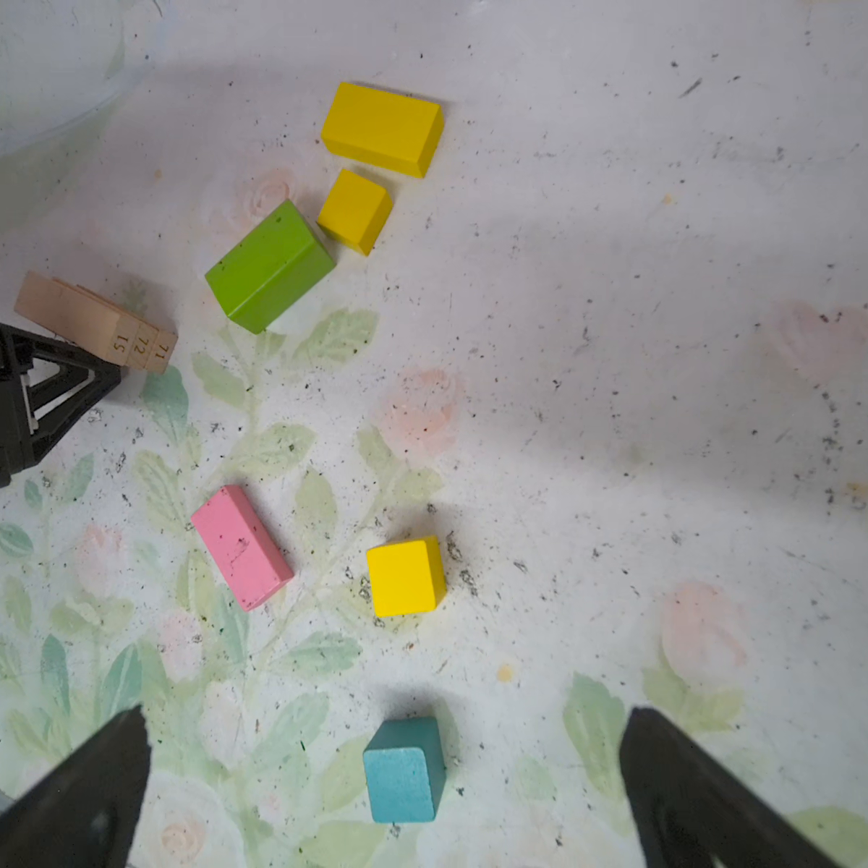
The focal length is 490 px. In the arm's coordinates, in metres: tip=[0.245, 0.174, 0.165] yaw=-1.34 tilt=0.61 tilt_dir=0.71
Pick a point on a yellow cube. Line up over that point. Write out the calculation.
Yellow cube: at (406, 583)
Where the gripper would land: (476, 588)
Gap right in the image: about -0.027 m
Gap up in the image: about 0.005 m
Image right, in the arm's axes = (cos(yaw), sin(yaw)) = (cos(-1.34), sin(-1.34)) = (0.229, -0.973)
Image up, in the arm's axes = (-sin(yaw), cos(yaw)) = (0.973, 0.229)
Move = gap right * image right + gap up * image up = -0.027 * (0.229, -0.973) + 0.005 * (0.973, 0.229) = (-0.001, 0.027) m
New position = tip + move = (0.245, 0.174) + (-0.001, 0.027) = (0.244, 0.201) m
Distance to move = sqrt((-0.001)^2 + 0.027^2) = 0.027 m
Lined up already (within 0.02 m)? 0.027 >= 0.02, so no
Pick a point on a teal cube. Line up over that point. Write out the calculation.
Teal cube: at (406, 775)
Where the gripper would land: (476, 588)
Gap right in the image: about -0.027 m
Gap up in the image: about -0.073 m
Image right, in the arm's axes = (cos(yaw), sin(yaw)) = (cos(-1.34), sin(-1.34)) = (0.229, -0.973)
Image up, in the arm's axes = (-sin(yaw), cos(yaw)) = (0.973, 0.229)
Move = gap right * image right + gap up * image up = -0.027 * (0.229, -0.973) + (-0.073) * (0.973, 0.229) = (-0.077, 0.010) m
New position = tip + move = (0.245, 0.174) + (-0.077, 0.010) = (0.168, 0.184) m
Distance to move = sqrt((-0.077)^2 + 0.010^2) = 0.078 m
Lined up already (within 0.02 m)? 0.078 >= 0.02, so no
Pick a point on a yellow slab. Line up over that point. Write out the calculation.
Yellow slab: at (382, 128)
Where the gripper would land: (476, 588)
Gap right in the image: about -0.044 m
Gap up in the image: about 0.223 m
Image right, in the arm's axes = (cos(yaw), sin(yaw)) = (cos(-1.34), sin(-1.34)) = (0.229, -0.973)
Image up, in the arm's axes = (-sin(yaw), cos(yaw)) = (0.973, 0.229)
Move = gap right * image right + gap up * image up = -0.044 * (0.229, -0.973) + 0.223 * (0.973, 0.229) = (0.207, 0.094) m
New position = tip + move = (0.245, 0.174) + (0.207, 0.094) = (0.452, 0.268) m
Distance to move = sqrt(0.207^2 + 0.094^2) = 0.227 m
Lined up already (within 0.02 m)? 0.227 >= 0.02, so no
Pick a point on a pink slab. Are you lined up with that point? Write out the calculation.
Pink slab: at (237, 540)
Where the gripper would land: (476, 588)
Gap right in the image: about -0.127 m
Gap up in the image: about 0.020 m
Image right, in the arm's axes = (cos(yaw), sin(yaw)) = (cos(-1.34), sin(-1.34)) = (0.229, -0.973)
Image up, in the arm's axes = (-sin(yaw), cos(yaw)) = (0.973, 0.229)
Move = gap right * image right + gap up * image up = -0.127 * (0.229, -0.973) + 0.020 * (0.973, 0.229) = (-0.010, 0.128) m
New position = tip + move = (0.245, 0.174) + (-0.010, 0.128) = (0.235, 0.302) m
Distance to move = sqrt((-0.010)^2 + 0.128^2) = 0.128 m
Lined up (within 0.02 m)? 0.128 >= 0.02, so no
